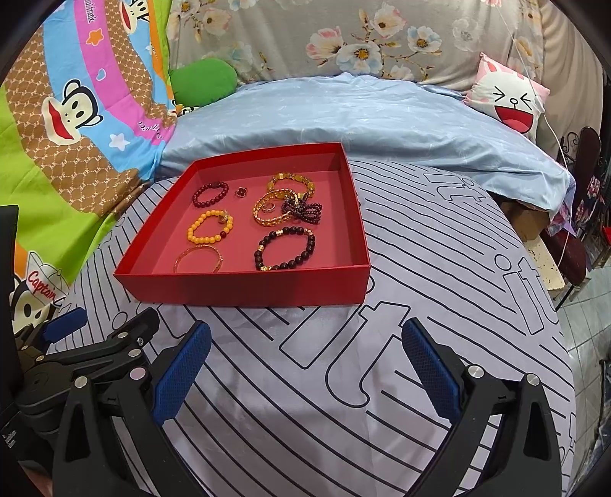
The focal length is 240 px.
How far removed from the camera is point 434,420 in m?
0.12

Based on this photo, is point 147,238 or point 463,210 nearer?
point 147,238

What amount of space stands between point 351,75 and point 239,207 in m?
1.03

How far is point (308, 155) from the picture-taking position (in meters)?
0.33

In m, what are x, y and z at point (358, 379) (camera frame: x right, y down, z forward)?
(0.038, 0.089, 0.154)

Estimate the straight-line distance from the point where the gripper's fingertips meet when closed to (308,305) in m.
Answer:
0.07

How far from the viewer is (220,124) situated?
51.2 centimetres

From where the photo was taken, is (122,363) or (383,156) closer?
(122,363)

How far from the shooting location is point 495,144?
0.38 metres

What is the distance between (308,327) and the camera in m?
0.19

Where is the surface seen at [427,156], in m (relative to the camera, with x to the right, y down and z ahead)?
(0.250, -0.209, 0.414)

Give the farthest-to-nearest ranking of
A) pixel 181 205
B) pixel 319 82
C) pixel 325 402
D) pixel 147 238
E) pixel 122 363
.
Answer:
pixel 319 82
pixel 181 205
pixel 147 238
pixel 325 402
pixel 122 363

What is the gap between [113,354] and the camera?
81 millimetres

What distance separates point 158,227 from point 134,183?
0.28m

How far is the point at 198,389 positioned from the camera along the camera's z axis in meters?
0.15

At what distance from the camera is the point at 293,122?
17.90 inches

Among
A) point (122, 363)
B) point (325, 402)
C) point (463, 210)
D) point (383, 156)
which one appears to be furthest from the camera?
point (383, 156)

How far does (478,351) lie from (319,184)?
11.22 inches

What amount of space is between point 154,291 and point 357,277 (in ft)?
0.60

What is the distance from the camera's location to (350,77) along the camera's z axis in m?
0.86

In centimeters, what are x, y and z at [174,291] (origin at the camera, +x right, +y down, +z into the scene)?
(-12.0, 3.0, 18.8)

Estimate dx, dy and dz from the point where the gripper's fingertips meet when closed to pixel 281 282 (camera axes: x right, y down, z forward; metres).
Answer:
(-0.020, -0.018, 0.041)

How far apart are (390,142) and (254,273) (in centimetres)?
39.9

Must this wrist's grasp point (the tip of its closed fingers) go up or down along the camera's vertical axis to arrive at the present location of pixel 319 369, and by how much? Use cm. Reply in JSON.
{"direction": "down", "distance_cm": 4.7}

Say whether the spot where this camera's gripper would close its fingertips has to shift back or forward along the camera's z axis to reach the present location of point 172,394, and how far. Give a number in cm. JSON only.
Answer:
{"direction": "back", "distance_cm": 6.4}

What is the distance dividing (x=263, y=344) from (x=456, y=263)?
0.20m

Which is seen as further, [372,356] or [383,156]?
[383,156]
